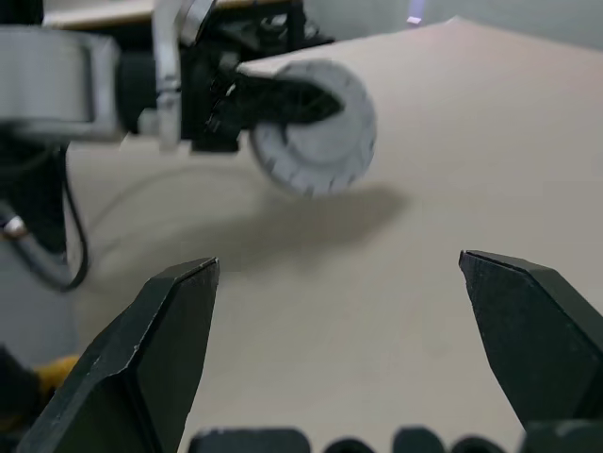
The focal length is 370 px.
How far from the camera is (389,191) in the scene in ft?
1.017

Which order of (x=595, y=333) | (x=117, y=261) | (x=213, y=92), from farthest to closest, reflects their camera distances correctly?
(x=117, y=261)
(x=213, y=92)
(x=595, y=333)

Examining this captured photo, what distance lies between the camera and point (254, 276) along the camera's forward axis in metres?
0.247

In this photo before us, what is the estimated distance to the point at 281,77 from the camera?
0.226 metres

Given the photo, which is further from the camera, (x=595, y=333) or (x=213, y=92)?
(x=213, y=92)

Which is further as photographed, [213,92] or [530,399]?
[213,92]

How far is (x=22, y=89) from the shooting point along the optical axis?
18.7cm

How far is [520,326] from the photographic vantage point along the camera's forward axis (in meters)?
0.077

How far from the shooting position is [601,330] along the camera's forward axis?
62 millimetres

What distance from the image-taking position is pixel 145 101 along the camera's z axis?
0.684ft

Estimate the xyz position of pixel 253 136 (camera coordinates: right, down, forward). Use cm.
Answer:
(-2.8, -5.8, 23.9)

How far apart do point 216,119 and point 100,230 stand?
0.483 feet

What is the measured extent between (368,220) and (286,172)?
8.0cm

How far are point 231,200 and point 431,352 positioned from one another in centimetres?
19.4

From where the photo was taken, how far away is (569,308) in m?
0.066

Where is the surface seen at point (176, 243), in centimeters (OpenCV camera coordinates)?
(-9.0, 1.3, 27.6)

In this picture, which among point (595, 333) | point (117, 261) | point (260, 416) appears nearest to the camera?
point (595, 333)

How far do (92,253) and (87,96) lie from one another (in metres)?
0.123

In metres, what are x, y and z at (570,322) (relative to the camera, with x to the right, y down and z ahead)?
(0.048, 0.017, 0.064)

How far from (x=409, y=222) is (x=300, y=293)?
10.5 centimetres

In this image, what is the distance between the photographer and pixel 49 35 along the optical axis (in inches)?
7.40

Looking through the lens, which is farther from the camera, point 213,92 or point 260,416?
point 213,92
